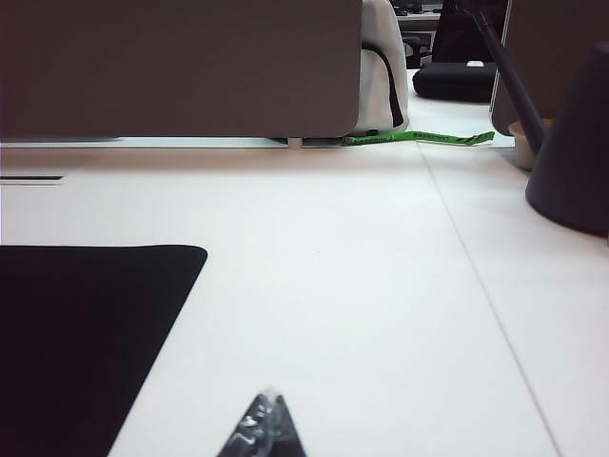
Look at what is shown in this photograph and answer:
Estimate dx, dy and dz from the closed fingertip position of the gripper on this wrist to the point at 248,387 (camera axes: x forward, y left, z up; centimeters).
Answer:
(18.9, 3.1, -6.8)

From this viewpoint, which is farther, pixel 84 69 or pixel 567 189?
pixel 84 69

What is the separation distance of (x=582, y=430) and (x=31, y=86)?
810mm

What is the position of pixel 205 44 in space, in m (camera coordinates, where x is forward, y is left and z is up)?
(0.631, 0.152, 0.265)

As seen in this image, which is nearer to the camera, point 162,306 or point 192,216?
point 162,306

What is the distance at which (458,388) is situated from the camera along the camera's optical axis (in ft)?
0.921

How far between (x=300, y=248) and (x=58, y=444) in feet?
0.827

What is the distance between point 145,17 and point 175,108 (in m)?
0.130

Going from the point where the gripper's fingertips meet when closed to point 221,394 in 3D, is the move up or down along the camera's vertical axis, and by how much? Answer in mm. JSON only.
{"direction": "down", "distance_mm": 71}

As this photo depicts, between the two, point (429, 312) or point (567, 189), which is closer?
point (429, 312)

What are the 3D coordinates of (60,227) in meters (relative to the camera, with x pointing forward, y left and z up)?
(0.489, 0.281, 0.000)

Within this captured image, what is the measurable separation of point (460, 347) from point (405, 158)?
15.48 inches

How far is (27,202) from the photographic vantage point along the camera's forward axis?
0.549m

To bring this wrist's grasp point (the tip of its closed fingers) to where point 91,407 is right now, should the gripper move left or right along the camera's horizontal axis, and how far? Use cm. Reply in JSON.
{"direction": "left", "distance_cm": 12.7}

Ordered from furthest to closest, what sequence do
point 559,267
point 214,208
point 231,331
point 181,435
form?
point 214,208 → point 559,267 → point 231,331 → point 181,435

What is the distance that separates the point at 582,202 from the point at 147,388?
1.427ft

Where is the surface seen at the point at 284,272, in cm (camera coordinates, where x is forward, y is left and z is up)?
(39.9, 2.4, -4.2)

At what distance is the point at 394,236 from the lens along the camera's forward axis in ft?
1.483

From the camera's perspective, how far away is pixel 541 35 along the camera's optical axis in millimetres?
590

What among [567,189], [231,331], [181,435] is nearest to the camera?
[181,435]

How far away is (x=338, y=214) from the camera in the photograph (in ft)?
1.636

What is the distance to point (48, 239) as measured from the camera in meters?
0.463

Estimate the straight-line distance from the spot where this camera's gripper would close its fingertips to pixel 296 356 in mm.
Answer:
219

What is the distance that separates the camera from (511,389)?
27.9 centimetres

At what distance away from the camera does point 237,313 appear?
1.150 ft

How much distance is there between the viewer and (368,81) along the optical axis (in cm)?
70.0

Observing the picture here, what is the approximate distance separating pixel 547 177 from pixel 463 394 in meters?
0.304
